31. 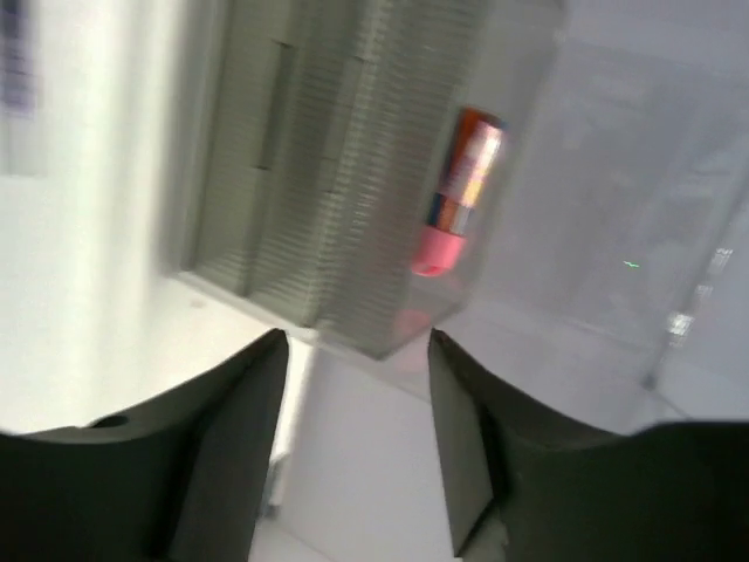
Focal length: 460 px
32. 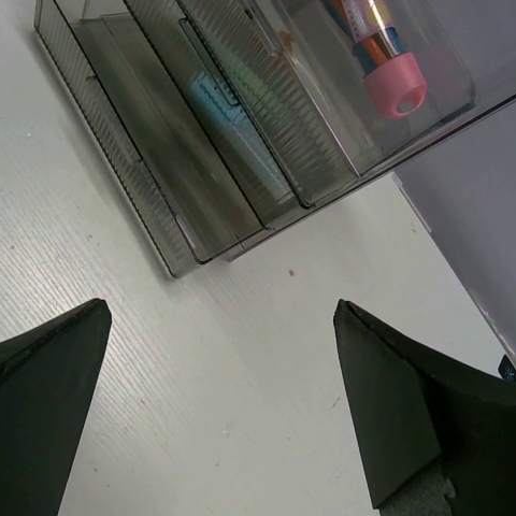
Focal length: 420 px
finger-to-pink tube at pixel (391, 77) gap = 26.4 cm
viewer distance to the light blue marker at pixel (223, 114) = 31.1 cm
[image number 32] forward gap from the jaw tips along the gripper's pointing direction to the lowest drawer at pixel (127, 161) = 17.5 cm
